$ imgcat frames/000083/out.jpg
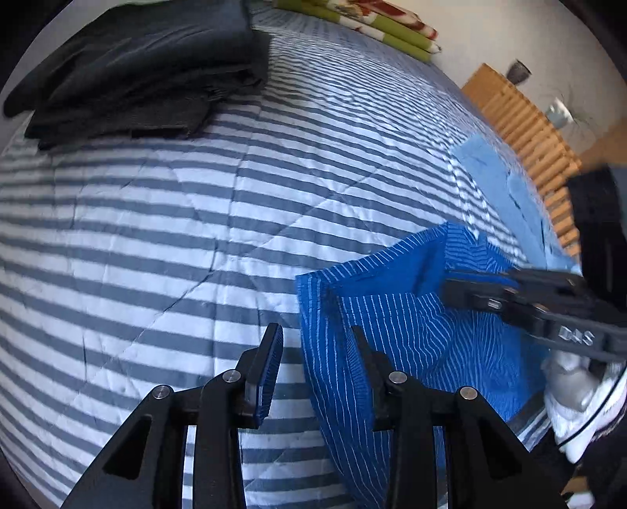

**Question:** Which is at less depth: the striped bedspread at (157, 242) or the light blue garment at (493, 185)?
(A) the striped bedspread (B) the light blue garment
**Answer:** A

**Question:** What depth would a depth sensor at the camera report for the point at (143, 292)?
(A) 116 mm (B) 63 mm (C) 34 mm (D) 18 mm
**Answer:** A

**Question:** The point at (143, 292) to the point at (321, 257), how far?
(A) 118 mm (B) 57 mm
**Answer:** A

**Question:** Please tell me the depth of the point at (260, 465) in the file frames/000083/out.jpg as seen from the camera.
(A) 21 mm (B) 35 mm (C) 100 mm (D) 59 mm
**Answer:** C

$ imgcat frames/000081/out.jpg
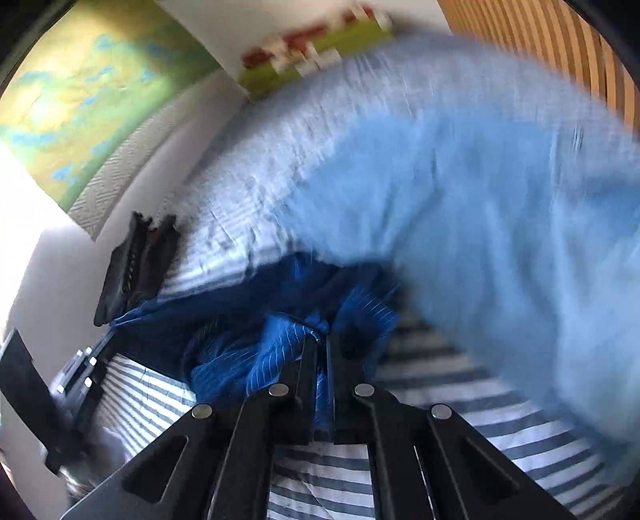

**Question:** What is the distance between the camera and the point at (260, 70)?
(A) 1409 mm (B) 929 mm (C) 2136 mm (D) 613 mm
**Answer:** B

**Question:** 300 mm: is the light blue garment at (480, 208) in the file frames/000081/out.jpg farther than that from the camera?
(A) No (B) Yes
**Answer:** A

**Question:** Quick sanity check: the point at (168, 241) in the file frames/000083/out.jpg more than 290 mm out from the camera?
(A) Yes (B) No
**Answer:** B

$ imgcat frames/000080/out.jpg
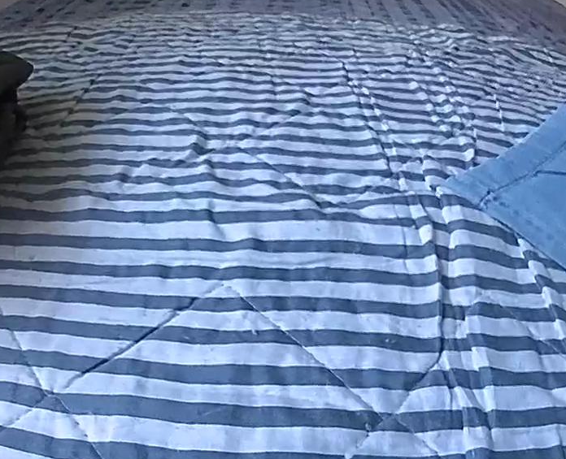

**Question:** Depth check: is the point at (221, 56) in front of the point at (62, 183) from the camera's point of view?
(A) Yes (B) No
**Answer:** B

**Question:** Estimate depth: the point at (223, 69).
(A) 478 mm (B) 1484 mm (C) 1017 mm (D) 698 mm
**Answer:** A

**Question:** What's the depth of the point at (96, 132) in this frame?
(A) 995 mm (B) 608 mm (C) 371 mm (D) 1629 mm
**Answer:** C

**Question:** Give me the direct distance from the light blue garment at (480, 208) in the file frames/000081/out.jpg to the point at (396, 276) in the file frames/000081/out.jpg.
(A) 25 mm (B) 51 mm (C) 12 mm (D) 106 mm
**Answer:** D

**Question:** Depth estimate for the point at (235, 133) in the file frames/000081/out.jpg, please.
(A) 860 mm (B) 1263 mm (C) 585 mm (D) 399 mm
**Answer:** A

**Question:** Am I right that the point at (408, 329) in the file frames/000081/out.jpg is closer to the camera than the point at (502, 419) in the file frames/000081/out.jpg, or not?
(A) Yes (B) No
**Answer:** B

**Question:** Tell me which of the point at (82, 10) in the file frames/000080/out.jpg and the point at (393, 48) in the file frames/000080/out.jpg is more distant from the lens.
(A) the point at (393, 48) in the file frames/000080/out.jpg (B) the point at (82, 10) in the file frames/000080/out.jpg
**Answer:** B

